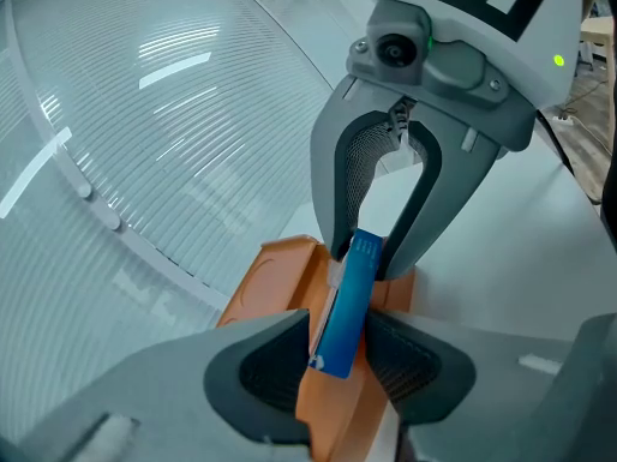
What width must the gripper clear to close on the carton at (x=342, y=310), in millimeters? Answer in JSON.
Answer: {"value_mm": 15}
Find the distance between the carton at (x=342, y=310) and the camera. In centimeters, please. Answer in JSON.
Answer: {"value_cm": 7.4}
